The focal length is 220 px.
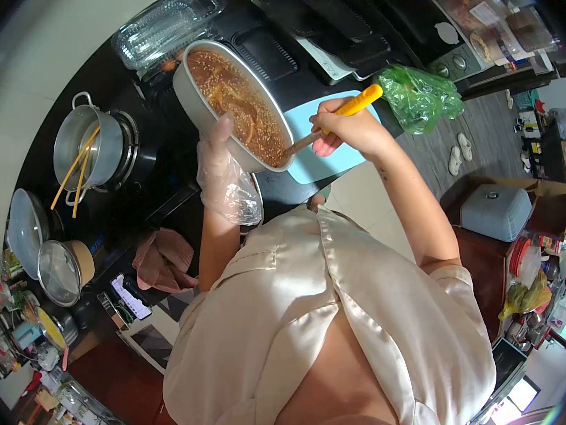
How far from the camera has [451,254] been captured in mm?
255

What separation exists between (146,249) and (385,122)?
0.69 m

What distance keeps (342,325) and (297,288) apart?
6.0 cm

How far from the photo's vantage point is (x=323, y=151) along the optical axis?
11.94 inches

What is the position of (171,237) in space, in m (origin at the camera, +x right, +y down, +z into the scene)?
(-0.289, 0.064, 0.513)

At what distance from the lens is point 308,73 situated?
486 millimetres

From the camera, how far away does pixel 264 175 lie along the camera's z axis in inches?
20.62

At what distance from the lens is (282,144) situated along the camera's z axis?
1.052ft

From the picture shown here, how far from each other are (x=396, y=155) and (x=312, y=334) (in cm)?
22.5

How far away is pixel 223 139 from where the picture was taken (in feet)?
0.76

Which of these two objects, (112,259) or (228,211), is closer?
(228,211)

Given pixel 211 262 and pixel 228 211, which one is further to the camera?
pixel 211 262

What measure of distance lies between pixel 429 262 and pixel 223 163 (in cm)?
34.4

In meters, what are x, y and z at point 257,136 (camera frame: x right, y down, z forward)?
(-0.034, -0.103, 0.281)

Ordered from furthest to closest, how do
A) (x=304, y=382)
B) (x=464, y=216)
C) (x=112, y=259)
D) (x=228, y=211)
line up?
1. (x=464, y=216)
2. (x=112, y=259)
3. (x=228, y=211)
4. (x=304, y=382)

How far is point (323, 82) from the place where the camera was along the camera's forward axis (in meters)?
0.48

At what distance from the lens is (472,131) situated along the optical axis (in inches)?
52.47

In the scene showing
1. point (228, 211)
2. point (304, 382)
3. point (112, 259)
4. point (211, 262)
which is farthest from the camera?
point (112, 259)

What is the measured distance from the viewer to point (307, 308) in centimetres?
19.9

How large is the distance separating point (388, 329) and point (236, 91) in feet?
1.07

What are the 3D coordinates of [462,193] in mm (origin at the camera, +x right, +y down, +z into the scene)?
(1529, -174, 1377)

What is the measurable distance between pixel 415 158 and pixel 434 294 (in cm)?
156.3
